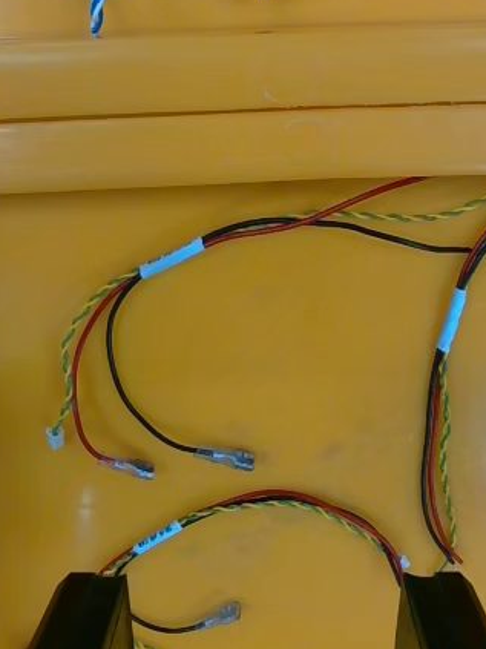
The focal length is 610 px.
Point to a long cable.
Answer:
(281, 230)

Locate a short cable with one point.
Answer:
(269,504)

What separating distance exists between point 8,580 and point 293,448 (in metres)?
0.137

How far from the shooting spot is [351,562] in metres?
0.256

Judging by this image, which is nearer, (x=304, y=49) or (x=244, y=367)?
(x=304, y=49)

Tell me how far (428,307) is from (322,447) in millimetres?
67

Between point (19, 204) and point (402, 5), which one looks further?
point (19, 204)

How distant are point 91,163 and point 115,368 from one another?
10.5 cm

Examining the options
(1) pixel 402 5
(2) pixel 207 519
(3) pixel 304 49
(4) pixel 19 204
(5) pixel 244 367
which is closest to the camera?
(3) pixel 304 49

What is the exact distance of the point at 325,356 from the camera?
218mm

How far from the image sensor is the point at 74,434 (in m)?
0.234

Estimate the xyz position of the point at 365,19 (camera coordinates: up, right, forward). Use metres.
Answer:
(0.091, 0.037, 0.174)

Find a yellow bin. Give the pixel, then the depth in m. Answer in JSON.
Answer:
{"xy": [293, 336], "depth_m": 0.216}

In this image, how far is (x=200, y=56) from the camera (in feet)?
0.403

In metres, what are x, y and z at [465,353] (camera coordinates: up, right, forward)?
(-0.011, 0.081, 0.217)

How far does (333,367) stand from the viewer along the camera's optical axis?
8.66 inches

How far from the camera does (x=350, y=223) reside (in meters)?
0.198

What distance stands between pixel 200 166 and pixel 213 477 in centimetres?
14.4

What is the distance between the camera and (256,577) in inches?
10.22

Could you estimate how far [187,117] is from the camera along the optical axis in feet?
0.418
